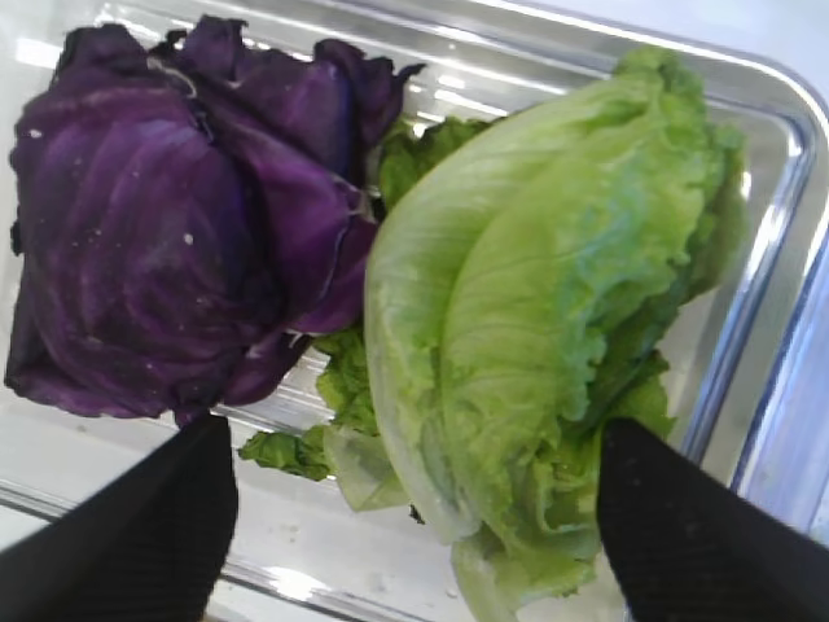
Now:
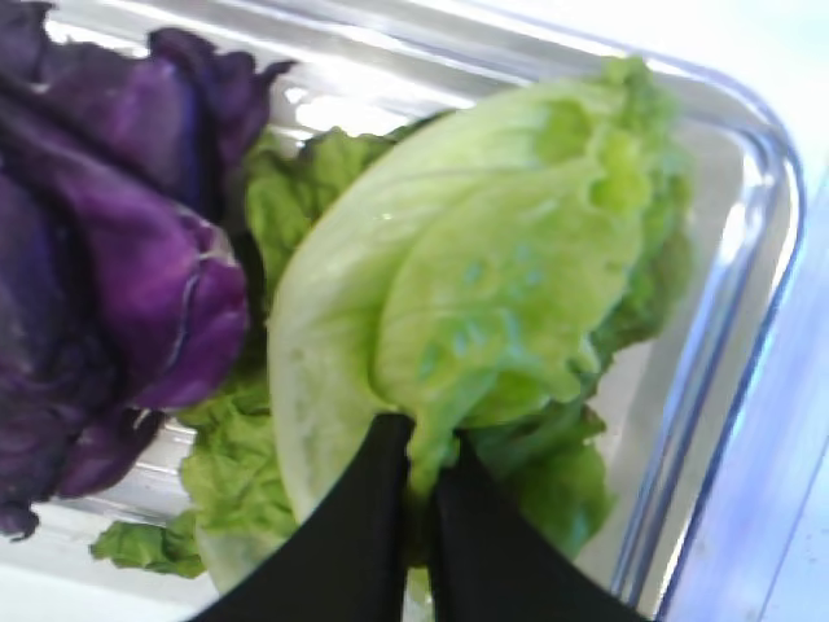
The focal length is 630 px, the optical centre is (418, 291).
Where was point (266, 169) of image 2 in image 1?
[396, 148]
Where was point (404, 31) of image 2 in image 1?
[510, 38]
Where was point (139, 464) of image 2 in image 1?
[280, 385]
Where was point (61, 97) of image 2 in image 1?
[250, 91]
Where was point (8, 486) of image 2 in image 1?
[193, 386]
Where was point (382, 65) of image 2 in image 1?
[490, 65]
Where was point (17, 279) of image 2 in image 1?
[220, 223]
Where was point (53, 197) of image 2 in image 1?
[245, 165]
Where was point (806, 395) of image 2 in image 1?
out of view
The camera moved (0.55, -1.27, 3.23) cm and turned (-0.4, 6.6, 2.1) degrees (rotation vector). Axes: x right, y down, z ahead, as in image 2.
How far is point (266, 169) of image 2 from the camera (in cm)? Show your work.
In image 1: (396, 148)
Lens distortion: small
Without the rotation = (396, 148) rotated by (0.4, -6.6, -2.1) degrees = (317, 144)
Shift in x = 317 − 266 = 51 px
Pixels from centre = 317 − 418 = -101 px
Depth = (focal length × move right − pixels from centre × move ahead) / shift = (630 × 0.55 − (-101) × 3.23) / 51 = (346.5 − (-326.23)) / 51 = 672.73 / 51 = 13.2 cm
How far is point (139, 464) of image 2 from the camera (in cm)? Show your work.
In image 1: (280, 385)
Lens distortion: small
Without the rotation = (280, 385) rotated by (0.4, -6.6, -2.1) degrees = (205, 390)
Shift in y = 390 − 464 = -74 px
Pixels from centre = 390 − 291 = 99 px
Depth = (focal length × move down − pixels from centre × move ahead) / shift = (630 × (-1.27) − 99 × 3.23) / (-74) = (-800.1 − 319.77) / (-74) = -1119.87 / (-74) = 15.1 cm
